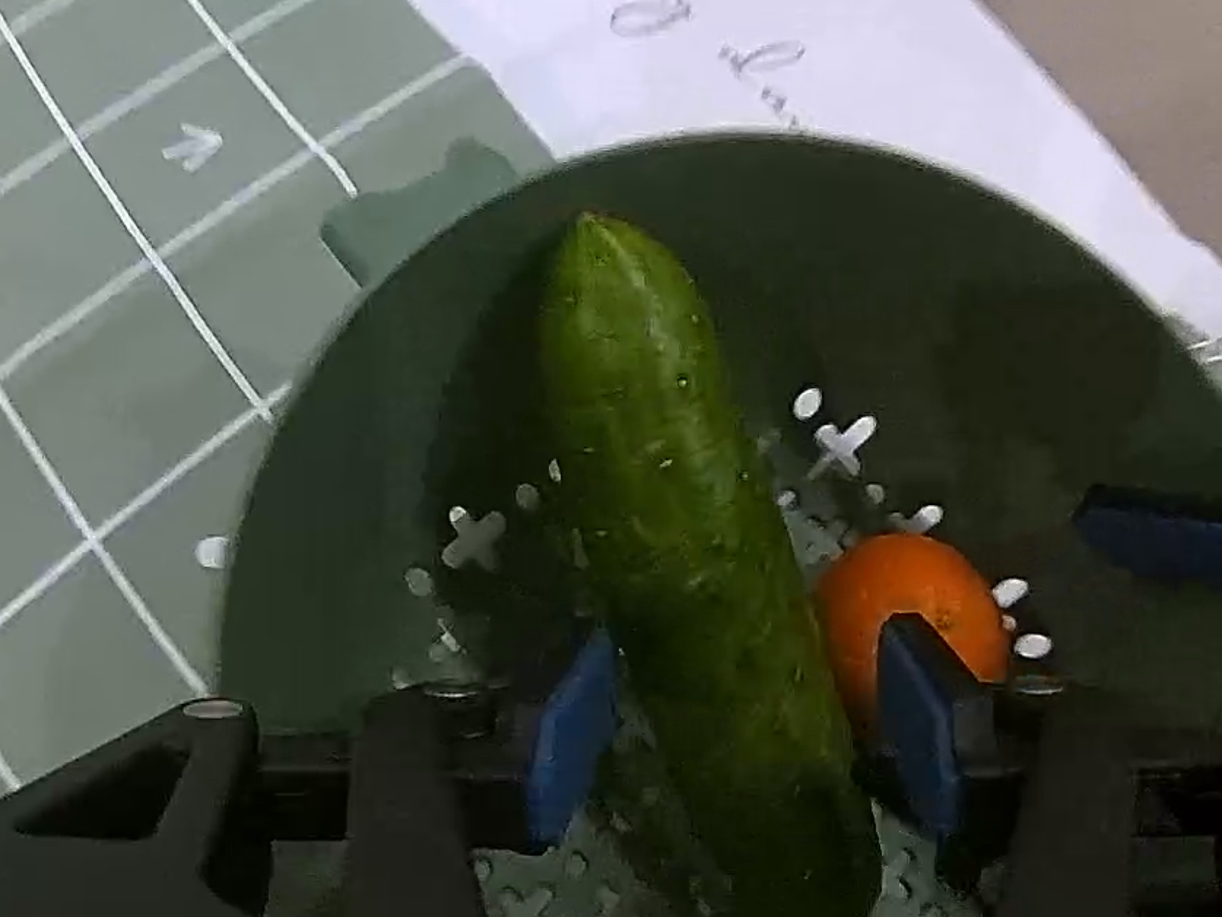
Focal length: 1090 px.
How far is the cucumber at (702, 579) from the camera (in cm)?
19.9
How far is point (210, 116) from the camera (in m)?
0.250
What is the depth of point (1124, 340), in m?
0.209
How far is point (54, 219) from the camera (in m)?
0.228
